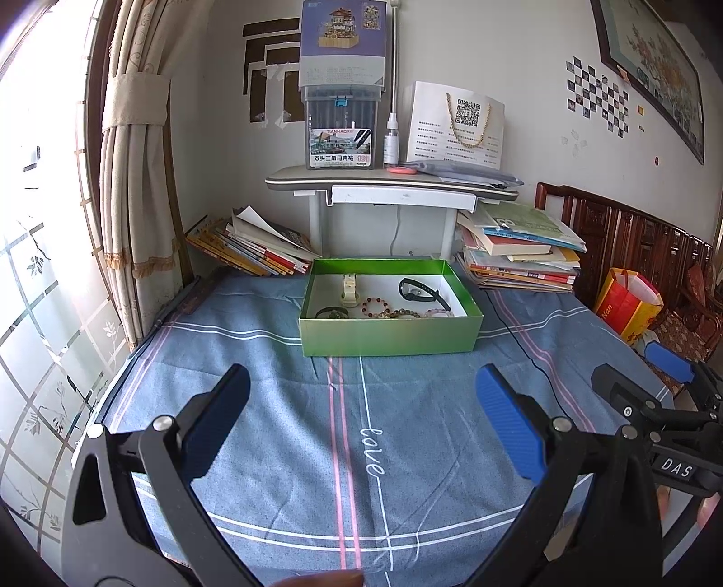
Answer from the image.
> From where this photo was taken, how far away is pixel (535, 308)?
A. 12 inches
B. 7 inches
C. 21 inches
C. 21 inches
> Is pixel (502, 246) farther from the camera than pixel (255, 365)?
A. Yes
B. No
A. Yes
> the camera and pixel (313, 386) less than 7.7 inches apart?
A. Yes
B. No
B. No
